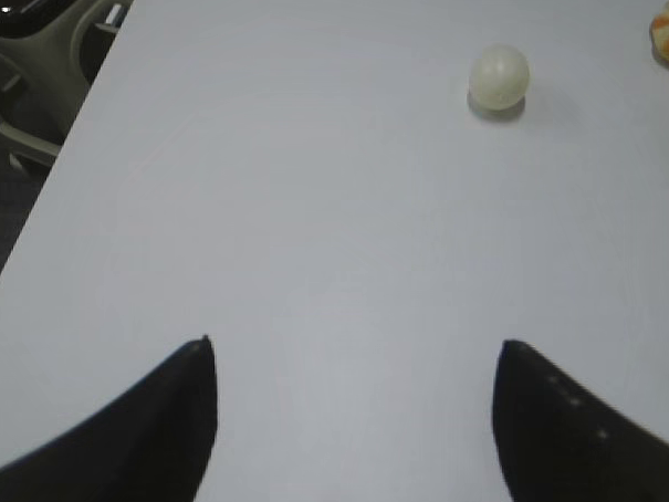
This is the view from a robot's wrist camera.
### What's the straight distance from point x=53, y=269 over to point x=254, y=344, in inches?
6.5

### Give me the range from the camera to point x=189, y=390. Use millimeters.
102

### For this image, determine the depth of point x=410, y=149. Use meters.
0.442

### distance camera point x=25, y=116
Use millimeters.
1416

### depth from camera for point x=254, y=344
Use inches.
14.5

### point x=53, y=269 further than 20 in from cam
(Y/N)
N

